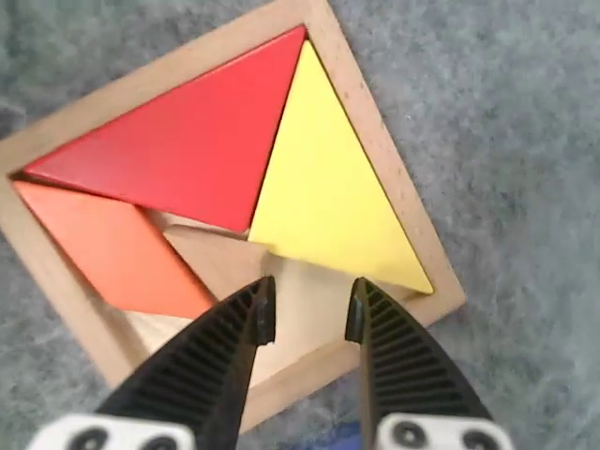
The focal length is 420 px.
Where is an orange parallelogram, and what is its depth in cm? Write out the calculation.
Location: (117, 247)
Endpoints: (79, 271), (148, 215)
Span in pixels = sqrt((148 - 79)^2 + (271 - 215)^2) = 89 px
Actual span: about 2.8 cm
Distance from the camera = focal length * actual span / span in pixels = 420 * 2.8 / 89 = 13.2 cm
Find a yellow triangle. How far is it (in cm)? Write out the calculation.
Location: (323, 187)
Endpoints: (251, 225), (371, 166)
Span in pixels = sqrt((371 - 251)^2 + (225 - 166)^2) = 134 px
Actual span: about 4.5 cm
Distance from the camera = focal length * actual span / span in pixels = 420 * 4.5 / 134 = 14.1 cm
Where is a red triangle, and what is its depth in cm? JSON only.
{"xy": [179, 155], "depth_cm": 13.5}
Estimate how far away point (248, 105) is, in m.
0.136
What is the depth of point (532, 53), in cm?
15.8
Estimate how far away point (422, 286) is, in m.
0.152
